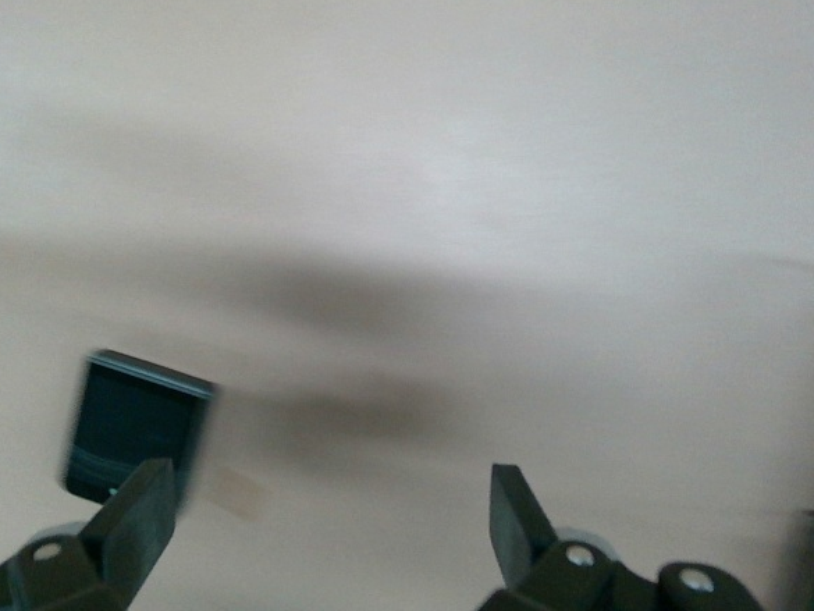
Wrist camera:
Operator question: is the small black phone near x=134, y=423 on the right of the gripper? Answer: No
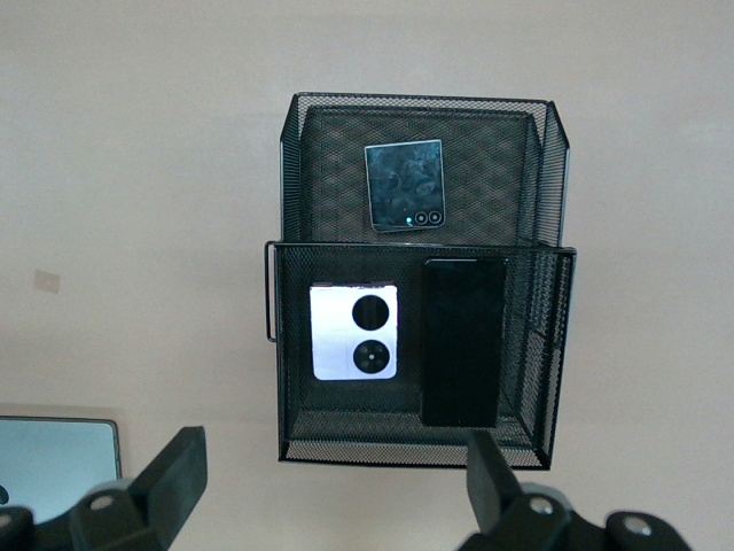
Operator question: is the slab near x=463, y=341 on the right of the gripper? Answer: Yes
